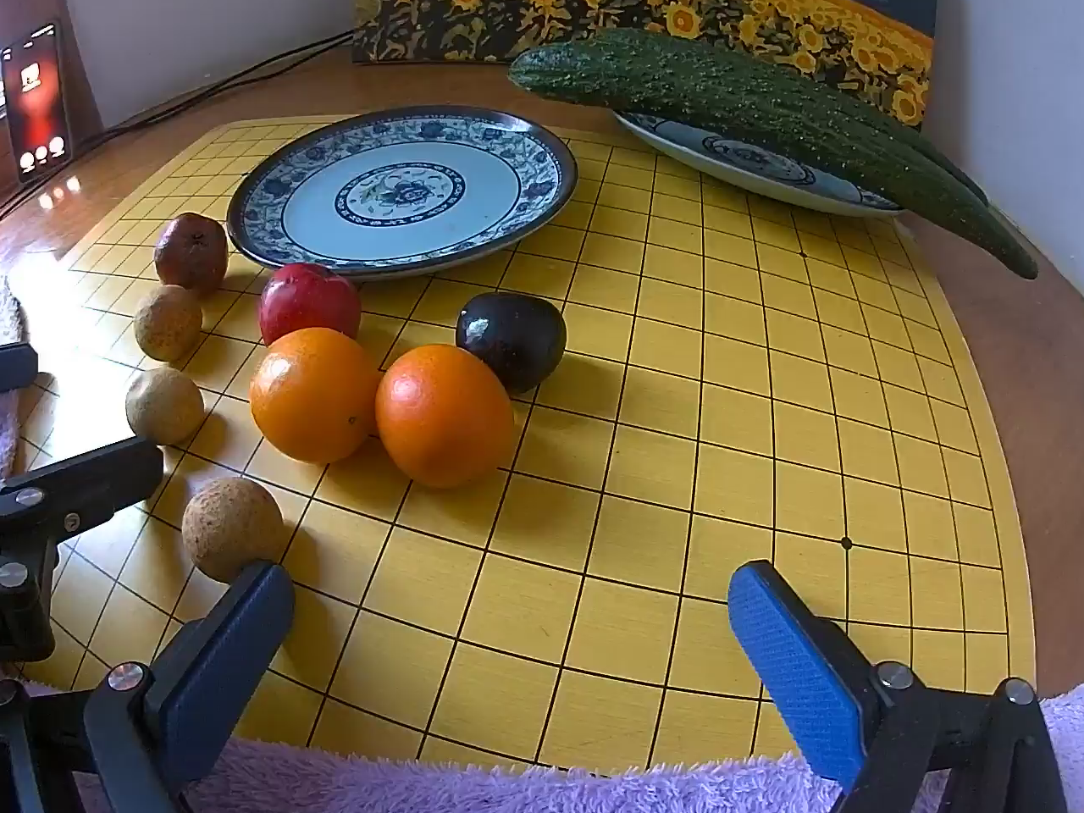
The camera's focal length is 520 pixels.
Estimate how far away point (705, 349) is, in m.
0.158
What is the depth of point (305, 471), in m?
0.130
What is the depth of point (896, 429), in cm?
14.0
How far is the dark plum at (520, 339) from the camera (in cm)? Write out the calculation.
Real span ≈ 2.8 cm
Endpoints: (474, 296), (554, 370)
Span in the image = √((554 − 474)² + (370 − 296)²) = 109 px
Distance = focal length × real span / span in the image = 520 × 2.8 / 109 = 13.4 cm
